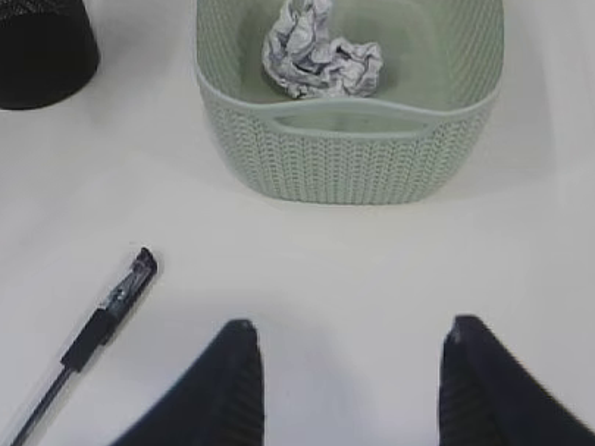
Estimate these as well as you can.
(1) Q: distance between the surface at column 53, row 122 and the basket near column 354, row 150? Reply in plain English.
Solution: ~200 mm
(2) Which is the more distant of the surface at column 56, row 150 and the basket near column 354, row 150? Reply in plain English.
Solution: Looks like the surface at column 56, row 150.
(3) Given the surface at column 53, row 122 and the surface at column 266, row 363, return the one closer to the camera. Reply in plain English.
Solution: I'd say the surface at column 266, row 363.
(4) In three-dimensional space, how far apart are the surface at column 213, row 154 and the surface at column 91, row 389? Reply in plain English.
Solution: Approximately 145 mm.
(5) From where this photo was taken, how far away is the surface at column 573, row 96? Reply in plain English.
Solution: Depth: 440 mm.
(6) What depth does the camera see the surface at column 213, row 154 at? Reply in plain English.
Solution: The surface at column 213, row 154 sits about 422 mm away.
